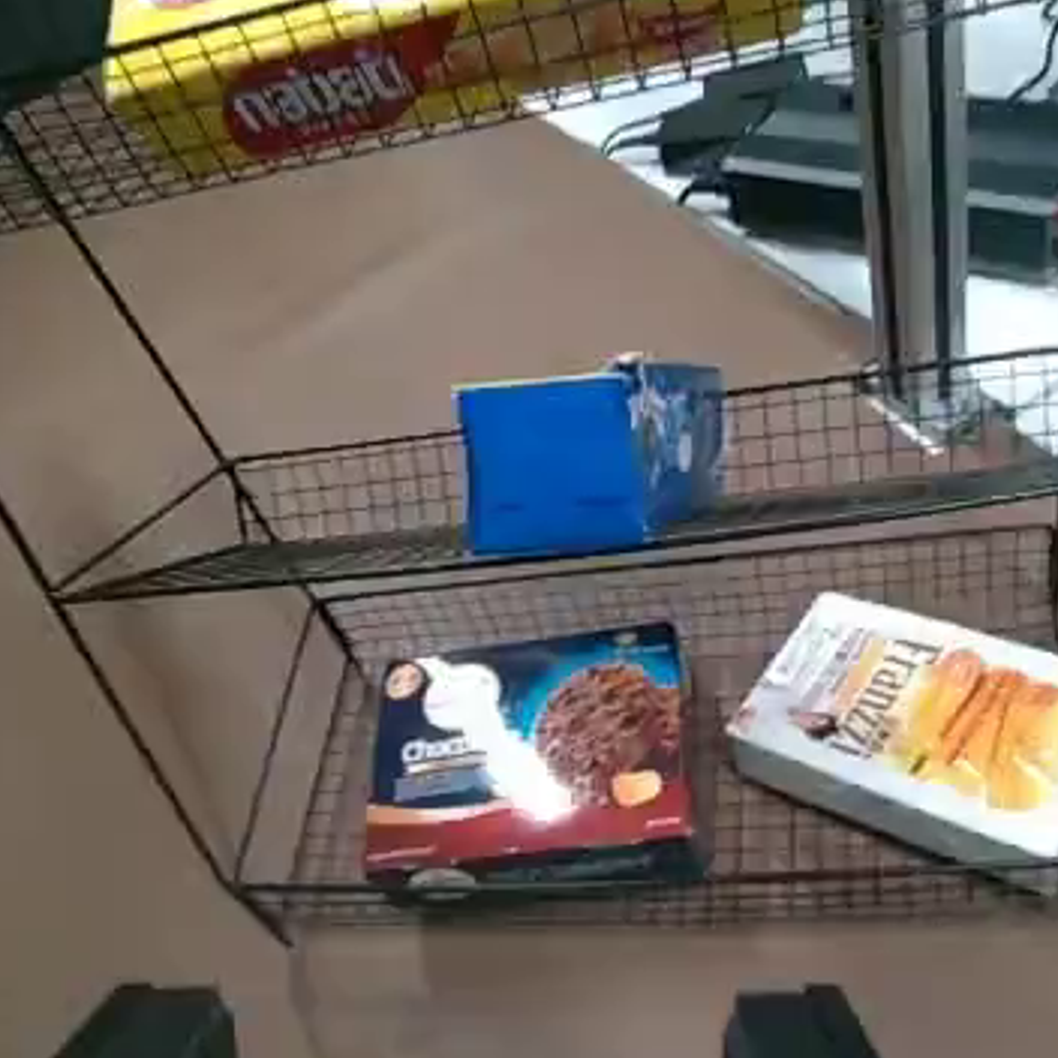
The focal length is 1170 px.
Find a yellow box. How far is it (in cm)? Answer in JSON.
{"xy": [269, 37], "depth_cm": 31.3}
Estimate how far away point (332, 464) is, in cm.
83.7
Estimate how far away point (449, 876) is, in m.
0.542
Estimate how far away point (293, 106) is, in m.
0.334
